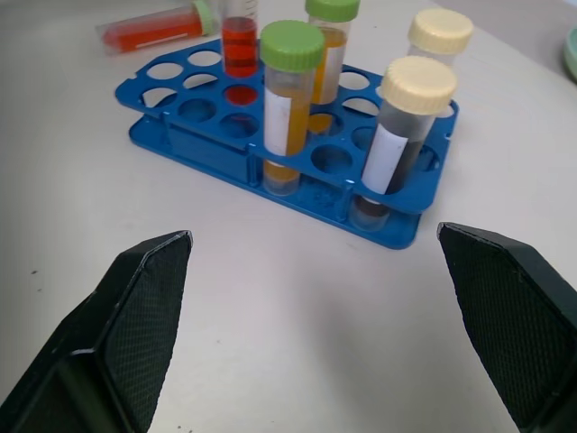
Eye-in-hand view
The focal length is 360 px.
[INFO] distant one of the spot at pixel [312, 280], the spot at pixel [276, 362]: The spot at pixel [312, 280]
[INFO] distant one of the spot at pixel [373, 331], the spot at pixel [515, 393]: The spot at pixel [373, 331]
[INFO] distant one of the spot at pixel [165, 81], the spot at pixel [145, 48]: The spot at pixel [145, 48]
